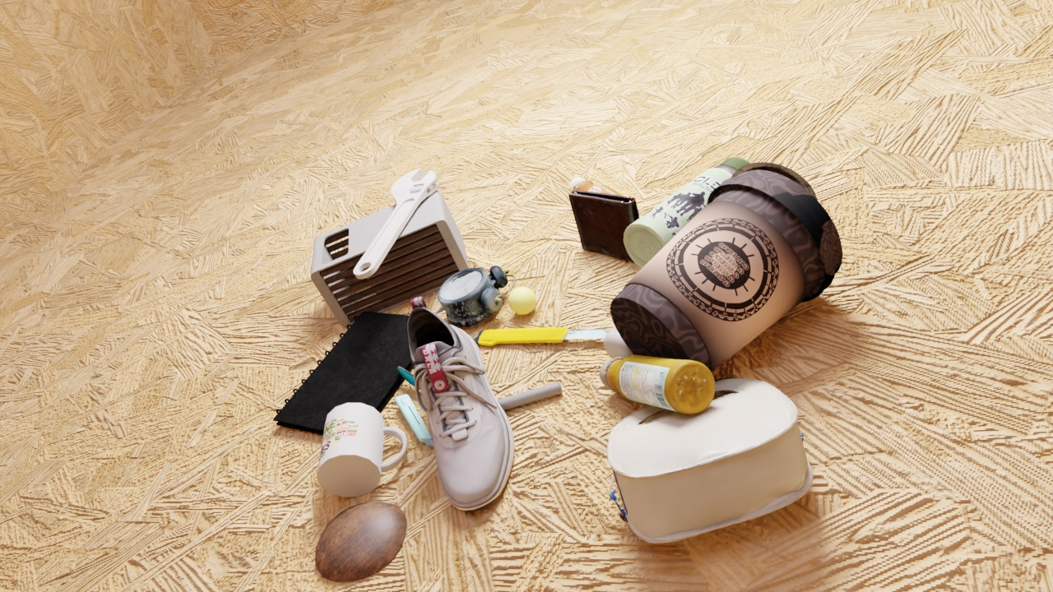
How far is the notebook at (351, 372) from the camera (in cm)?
110.8
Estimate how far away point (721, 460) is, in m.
0.712
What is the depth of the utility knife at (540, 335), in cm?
102.5
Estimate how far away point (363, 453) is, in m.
0.901
